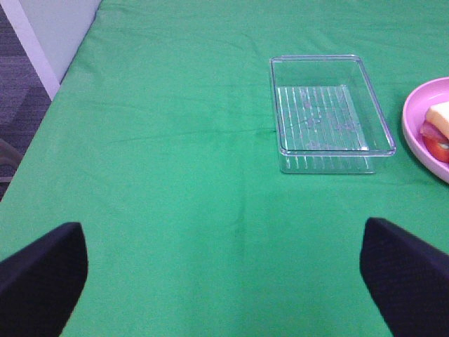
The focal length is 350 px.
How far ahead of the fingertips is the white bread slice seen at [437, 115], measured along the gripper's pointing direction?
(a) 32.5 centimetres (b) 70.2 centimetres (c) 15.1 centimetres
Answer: (a) 32.5 centimetres
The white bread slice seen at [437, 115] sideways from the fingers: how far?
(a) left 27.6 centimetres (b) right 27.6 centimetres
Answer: (b) right 27.6 centimetres
